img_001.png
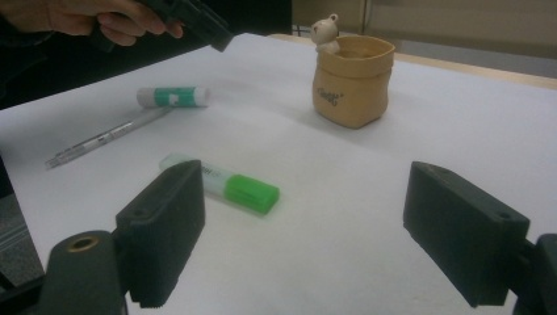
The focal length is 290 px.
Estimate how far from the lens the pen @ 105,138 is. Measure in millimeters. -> 324
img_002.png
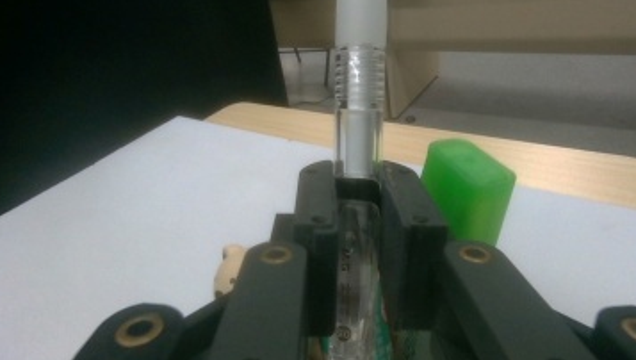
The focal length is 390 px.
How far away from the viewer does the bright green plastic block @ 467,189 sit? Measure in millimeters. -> 92
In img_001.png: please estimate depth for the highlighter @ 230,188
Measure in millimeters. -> 232
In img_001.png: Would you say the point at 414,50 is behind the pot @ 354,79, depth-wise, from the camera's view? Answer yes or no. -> yes
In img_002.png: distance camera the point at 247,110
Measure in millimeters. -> 531
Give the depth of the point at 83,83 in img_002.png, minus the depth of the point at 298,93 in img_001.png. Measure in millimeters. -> 407
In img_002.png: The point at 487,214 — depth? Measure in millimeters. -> 94
